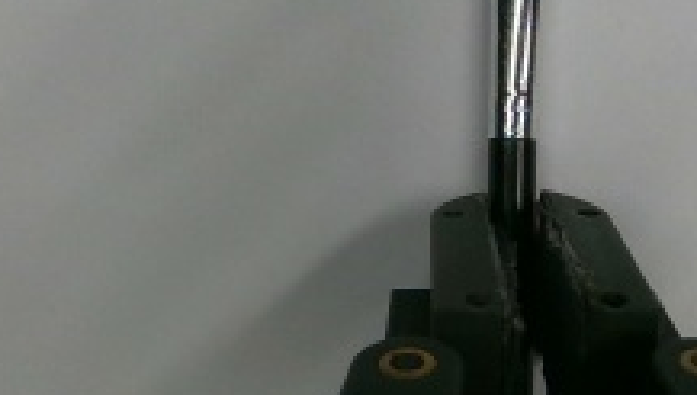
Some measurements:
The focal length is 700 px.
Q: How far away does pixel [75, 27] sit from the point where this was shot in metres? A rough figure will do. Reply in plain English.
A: Along the camera's viewing axis, pixel [75, 27] is 0.13 metres out.
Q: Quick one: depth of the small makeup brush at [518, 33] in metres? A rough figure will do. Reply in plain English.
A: From the look of it, the small makeup brush at [518, 33] is 0.11 metres from the camera.
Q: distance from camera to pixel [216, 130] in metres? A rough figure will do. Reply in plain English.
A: The distance from the camera to pixel [216, 130] is 0.12 metres.
